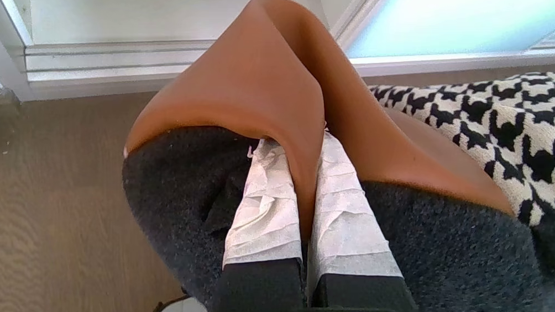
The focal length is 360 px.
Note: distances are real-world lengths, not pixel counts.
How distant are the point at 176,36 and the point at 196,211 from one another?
35.52 inches

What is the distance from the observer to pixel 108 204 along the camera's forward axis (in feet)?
2.716

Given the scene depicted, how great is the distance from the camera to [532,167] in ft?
0.559

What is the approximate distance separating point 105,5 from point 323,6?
571mm

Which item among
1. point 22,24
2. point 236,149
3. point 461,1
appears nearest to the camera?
point 236,149

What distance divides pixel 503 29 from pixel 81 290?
4.625 ft

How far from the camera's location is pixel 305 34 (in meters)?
0.155

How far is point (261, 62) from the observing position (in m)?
0.137

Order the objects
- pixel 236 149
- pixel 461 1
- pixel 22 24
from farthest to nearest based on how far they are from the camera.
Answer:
pixel 461 1
pixel 22 24
pixel 236 149

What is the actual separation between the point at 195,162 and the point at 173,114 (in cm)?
2.1

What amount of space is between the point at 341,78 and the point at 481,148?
82 millimetres

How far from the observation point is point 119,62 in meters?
0.864

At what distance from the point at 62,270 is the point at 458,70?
1.451 metres

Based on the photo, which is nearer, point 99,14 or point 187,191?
point 187,191

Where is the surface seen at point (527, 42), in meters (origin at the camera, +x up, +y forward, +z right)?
(0.416, 1.347, 0.917)

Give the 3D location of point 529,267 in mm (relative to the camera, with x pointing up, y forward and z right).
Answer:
(-42, 139, 95)

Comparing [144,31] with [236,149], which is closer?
[236,149]

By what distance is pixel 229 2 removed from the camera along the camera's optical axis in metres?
1.039

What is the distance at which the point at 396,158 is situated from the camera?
14.4 centimetres

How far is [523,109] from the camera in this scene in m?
0.187

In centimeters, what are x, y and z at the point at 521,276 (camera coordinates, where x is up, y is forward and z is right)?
(-4.6, 13.9, 9.2)

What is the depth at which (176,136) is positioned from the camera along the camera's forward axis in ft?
0.460

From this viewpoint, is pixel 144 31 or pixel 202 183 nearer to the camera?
pixel 202 183
